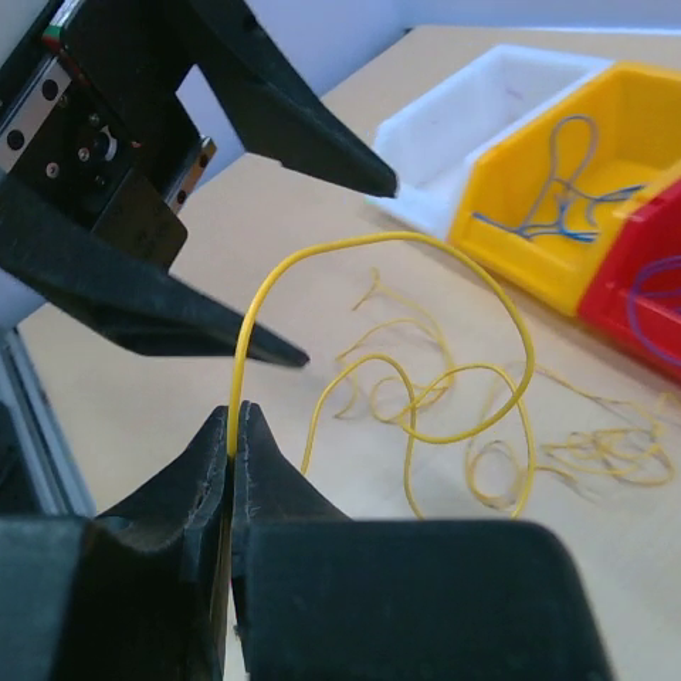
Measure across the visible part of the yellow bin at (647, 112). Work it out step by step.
Actual span ≈ 18.2 cm
Opposite edges: (496, 271), (667, 71)
Span in pixels = √((667 − 496)² + (271 − 71)²) = 263 px
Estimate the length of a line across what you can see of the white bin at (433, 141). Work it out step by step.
Actual span ≈ 18.8 cm
Opposite edges: (386, 210), (538, 49)
Span in pixels = √((538 − 386)² + (210 − 49)²) = 221 px
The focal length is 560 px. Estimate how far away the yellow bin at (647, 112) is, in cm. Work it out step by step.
Depth = focal length × actual span / span in pixels = 560 × 18.2 / 263 = 38.8 cm
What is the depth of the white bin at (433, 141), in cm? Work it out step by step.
Depth = focal length × actual span / span in pixels = 560 × 18.8 / 221 = 47.6 cm
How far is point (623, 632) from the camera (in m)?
0.260
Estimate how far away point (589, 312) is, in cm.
33.9
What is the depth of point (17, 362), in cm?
64.1
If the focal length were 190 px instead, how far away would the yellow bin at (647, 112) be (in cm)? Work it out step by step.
Depth = focal length × actual span / span in pixels = 190 × 18.2 / 263 = 13.1 cm
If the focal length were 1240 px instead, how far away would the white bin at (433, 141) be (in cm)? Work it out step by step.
Depth = focal length × actual span / span in pixels = 1240 × 18.8 / 221 = 105.5 cm
